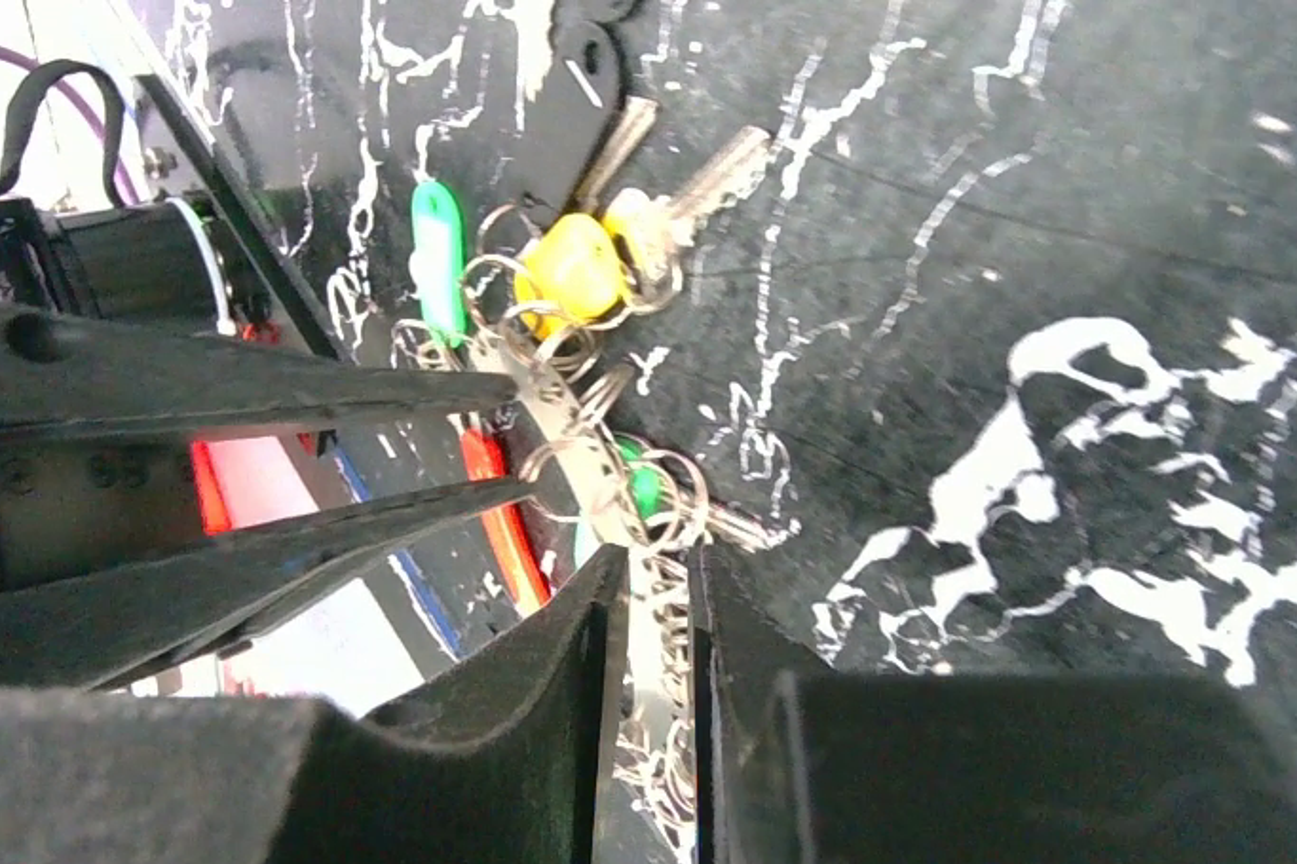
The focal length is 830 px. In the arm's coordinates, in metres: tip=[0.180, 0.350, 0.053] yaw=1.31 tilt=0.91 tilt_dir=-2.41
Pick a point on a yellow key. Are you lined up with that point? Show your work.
Yellow key: at (574, 266)
Spot straight below the gripper: (785, 498)
Error right in the picture: about -0.060 m
Error up in the picture: about 0.040 m
Picture right, in the arm's axes = (cos(yaw), sin(yaw)) = (cos(1.31), sin(1.31)) = (0.258, 0.966)
Picture up, in the arm's axes = (-sin(yaw), cos(yaw)) = (-0.966, 0.258)
Move = error right * picture right + error up * picture up = -0.060 * (0.258, 0.966) + 0.040 * (-0.966, 0.258) = (-0.054, -0.048) m
Goal = tip + move = (0.180, 0.350) + (-0.054, -0.048) = (0.126, 0.302) m
Length of the move = sqrt((-0.054)^2 + (-0.048)^2) = 0.072 m
Lined up (within 0.02 m)? 0.072 >= 0.02, so no
